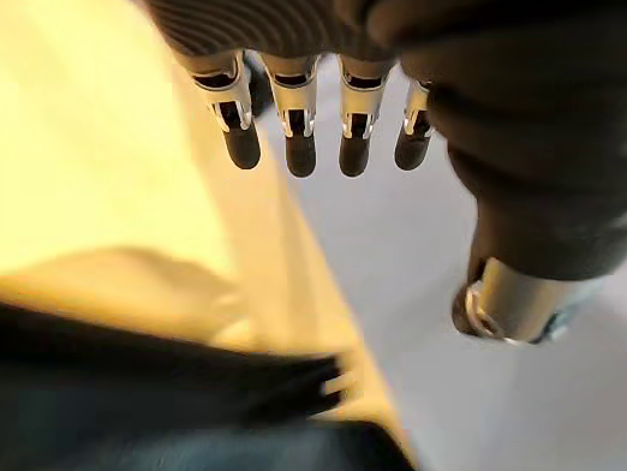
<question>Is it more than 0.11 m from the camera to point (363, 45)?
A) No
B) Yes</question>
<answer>A)</answer>
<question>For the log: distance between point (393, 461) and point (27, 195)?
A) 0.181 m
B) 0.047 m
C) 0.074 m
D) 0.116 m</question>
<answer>A)</answer>
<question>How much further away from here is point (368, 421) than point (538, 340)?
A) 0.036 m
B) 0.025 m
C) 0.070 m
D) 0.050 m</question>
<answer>C)</answer>
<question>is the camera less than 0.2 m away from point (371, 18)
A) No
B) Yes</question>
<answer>B)</answer>
